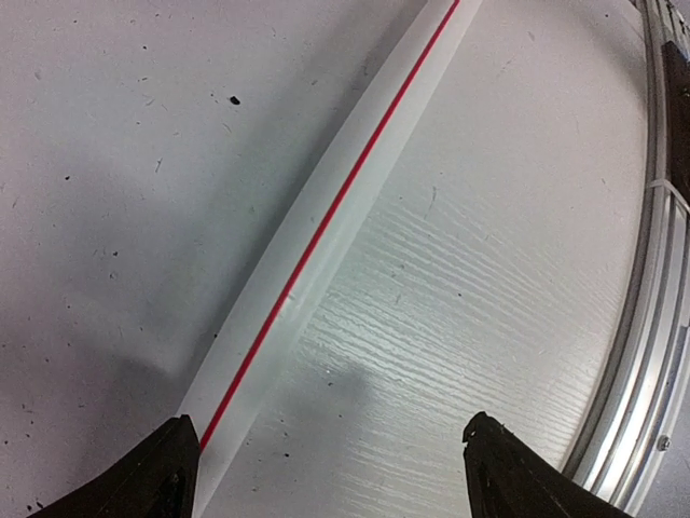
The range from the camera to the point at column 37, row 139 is 124 mm.
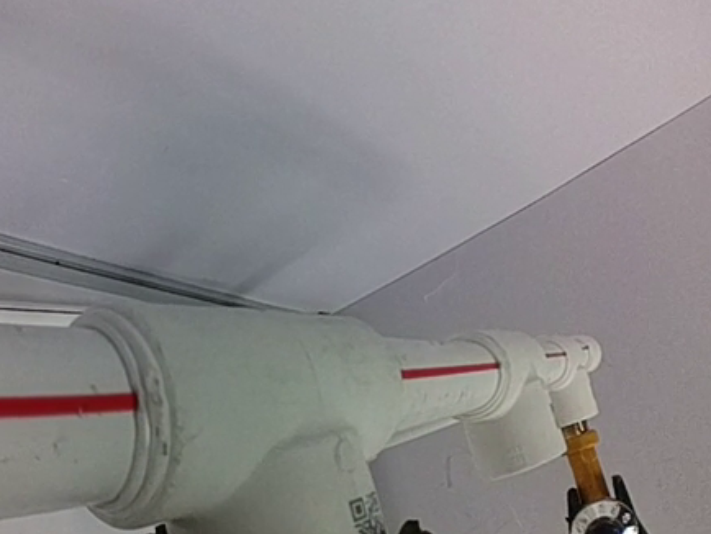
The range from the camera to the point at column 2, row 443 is 53 mm.
